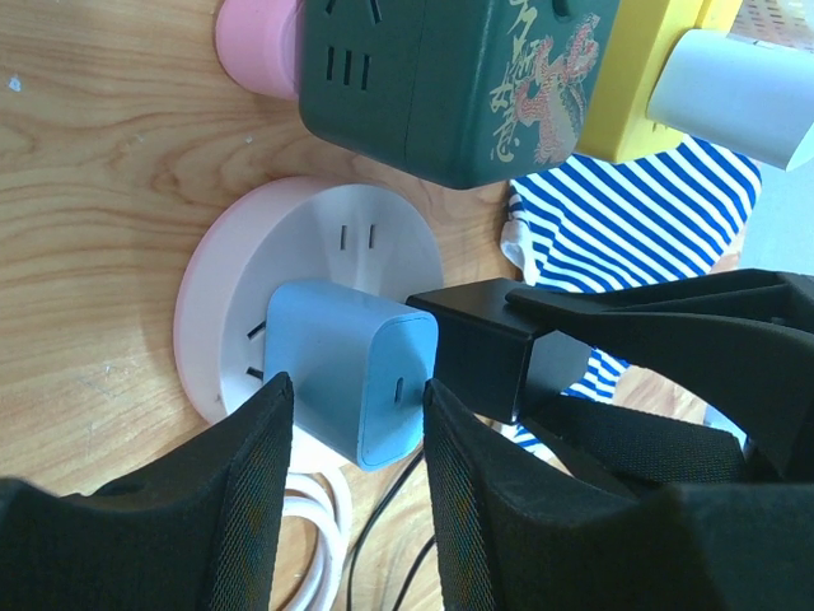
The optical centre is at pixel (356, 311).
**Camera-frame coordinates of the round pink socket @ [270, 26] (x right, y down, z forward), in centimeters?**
(-2.2, -7.4, 14.1)

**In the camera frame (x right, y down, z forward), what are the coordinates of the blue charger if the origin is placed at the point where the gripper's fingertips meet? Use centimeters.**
(0.0, -1.1, -1.4)

